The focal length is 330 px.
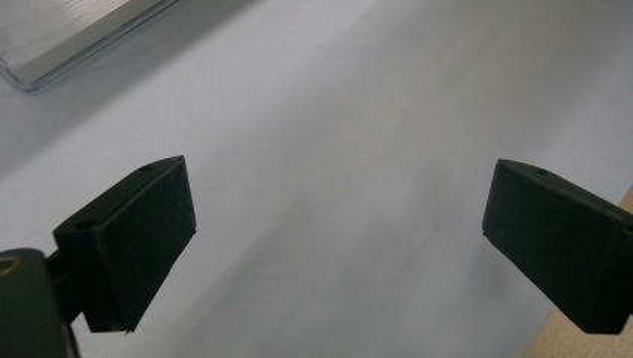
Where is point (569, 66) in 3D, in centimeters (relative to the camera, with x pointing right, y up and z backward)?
(12.3, 5.5, -15.7)

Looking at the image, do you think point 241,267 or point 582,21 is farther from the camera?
point 582,21

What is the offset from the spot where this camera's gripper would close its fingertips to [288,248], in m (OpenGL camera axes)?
(-0.021, -0.025, -0.014)

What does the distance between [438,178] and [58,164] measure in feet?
0.576

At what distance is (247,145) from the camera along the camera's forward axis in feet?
0.492

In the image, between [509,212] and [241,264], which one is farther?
[241,264]

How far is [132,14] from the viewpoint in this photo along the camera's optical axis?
0.618 ft

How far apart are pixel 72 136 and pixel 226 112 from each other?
7.9 centimetres

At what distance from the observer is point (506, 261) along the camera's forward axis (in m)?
0.117

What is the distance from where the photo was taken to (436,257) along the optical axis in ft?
0.393

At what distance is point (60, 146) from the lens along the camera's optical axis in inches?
6.27

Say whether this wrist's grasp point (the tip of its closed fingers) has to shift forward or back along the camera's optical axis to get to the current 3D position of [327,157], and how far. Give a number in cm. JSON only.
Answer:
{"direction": "forward", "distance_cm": 3.2}

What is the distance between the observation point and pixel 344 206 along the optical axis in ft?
0.434

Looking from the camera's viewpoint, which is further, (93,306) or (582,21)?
(582,21)

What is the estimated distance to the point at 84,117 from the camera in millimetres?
167

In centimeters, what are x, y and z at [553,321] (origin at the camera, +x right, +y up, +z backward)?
(7.9, -4.7, -10.7)

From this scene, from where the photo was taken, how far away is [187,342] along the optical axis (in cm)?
11.3

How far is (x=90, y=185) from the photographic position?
147 millimetres

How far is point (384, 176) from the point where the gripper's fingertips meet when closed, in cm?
3.2

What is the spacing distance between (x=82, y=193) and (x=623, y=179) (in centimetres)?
22.9

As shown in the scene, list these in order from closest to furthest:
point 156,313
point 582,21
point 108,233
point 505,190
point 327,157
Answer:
point 108,233, point 505,190, point 156,313, point 327,157, point 582,21

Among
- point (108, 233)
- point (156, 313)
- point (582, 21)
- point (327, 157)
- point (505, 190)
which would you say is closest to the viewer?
point (108, 233)

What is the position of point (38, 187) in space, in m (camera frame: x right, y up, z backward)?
(-0.130, -0.004, -0.149)

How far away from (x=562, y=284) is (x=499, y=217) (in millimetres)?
22

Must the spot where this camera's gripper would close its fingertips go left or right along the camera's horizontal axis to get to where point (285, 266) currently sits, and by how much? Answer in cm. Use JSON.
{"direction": "left", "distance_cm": 2.2}

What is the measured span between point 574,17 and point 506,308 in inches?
6.37

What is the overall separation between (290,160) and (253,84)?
0.051 metres
